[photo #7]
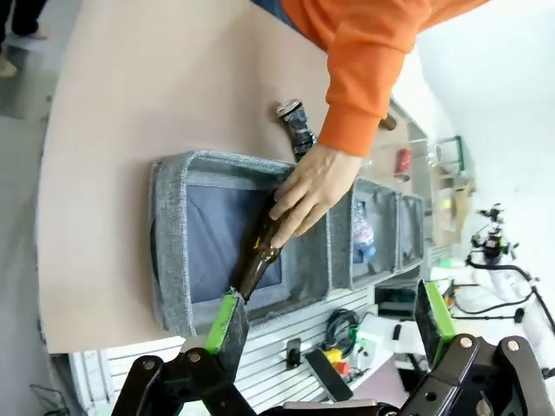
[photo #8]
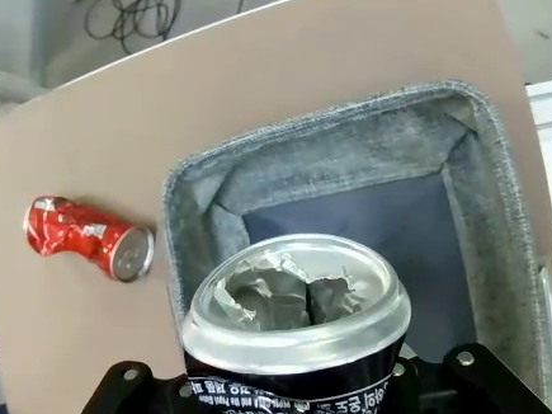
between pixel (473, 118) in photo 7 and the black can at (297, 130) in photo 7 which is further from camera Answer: Pixel (473, 118) in photo 7.
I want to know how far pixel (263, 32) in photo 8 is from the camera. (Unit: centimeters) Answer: 37.1 cm.
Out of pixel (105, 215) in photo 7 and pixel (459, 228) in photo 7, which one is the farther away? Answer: Pixel (459, 228) in photo 7.
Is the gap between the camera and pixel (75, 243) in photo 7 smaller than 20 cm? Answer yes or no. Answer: No.
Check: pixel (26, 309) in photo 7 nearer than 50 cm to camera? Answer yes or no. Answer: No.
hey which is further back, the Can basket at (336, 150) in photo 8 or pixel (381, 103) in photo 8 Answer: The Can basket at (336, 150) in photo 8.
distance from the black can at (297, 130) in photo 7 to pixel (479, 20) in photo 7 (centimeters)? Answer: 288.8 cm.
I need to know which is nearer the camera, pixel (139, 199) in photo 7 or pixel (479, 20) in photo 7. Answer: Pixel (139, 199) in photo 7.
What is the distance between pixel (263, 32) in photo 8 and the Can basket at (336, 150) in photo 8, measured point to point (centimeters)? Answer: 12.7 cm.
